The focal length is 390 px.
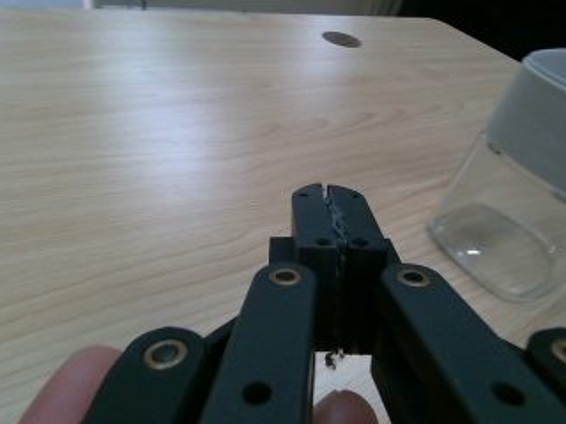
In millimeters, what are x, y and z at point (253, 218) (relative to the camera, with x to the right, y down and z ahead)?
(-16, 3, 210)

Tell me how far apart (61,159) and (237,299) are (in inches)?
5.26

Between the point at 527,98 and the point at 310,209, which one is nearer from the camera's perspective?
the point at 310,209

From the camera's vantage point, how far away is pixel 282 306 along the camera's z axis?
0.214 ft

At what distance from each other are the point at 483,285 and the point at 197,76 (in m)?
0.26

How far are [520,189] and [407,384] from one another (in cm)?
13.7

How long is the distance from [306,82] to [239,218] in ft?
0.63

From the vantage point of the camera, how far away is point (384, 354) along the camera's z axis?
80 mm

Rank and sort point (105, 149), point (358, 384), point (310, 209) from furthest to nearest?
point (105, 149), point (358, 384), point (310, 209)

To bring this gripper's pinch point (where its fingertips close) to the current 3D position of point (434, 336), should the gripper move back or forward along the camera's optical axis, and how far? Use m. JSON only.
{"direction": "back", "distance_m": 0.052}

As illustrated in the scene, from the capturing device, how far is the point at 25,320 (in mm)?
147

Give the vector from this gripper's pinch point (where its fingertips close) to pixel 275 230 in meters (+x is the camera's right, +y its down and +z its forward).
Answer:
(-0.015, 0.008, 0.095)

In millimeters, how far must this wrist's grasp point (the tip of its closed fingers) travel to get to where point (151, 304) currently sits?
91

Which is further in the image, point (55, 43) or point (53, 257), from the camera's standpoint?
point (55, 43)

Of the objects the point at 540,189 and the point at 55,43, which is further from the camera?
the point at 55,43

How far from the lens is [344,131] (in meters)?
0.30

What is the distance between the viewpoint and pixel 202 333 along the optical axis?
157mm

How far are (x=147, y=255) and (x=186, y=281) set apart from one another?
0.94 inches

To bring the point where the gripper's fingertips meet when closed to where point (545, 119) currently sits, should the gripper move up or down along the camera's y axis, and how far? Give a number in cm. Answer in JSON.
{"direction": "up", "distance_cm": 3.9}

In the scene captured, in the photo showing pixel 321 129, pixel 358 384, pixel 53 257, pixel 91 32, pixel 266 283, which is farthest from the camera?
pixel 91 32

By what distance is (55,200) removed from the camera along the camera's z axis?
194mm

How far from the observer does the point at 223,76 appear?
1.082 ft

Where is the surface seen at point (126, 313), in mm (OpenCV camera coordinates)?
(-64, 42, 157)

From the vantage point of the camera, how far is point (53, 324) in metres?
0.15

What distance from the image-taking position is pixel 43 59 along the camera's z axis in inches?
11.62

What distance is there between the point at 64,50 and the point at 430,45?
17.20 inches

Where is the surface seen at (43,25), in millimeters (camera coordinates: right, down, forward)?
(-212, -165, 340)
